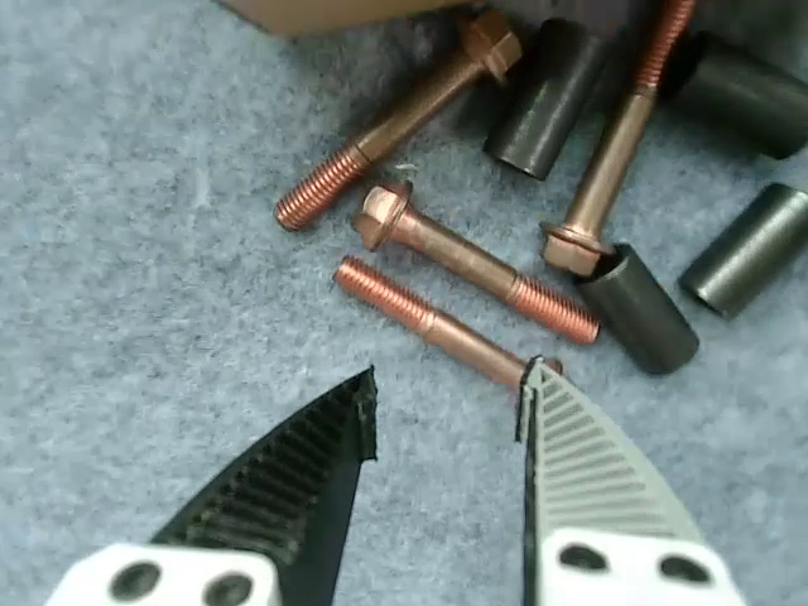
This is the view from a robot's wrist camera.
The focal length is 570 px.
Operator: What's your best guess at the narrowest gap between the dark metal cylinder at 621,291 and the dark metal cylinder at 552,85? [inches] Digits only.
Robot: 1.1
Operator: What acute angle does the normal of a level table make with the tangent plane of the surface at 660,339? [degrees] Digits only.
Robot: 90
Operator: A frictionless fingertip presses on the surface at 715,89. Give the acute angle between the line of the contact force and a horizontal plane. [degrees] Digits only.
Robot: 75
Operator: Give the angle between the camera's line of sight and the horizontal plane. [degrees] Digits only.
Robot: 73
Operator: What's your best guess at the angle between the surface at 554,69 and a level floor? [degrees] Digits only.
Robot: 15
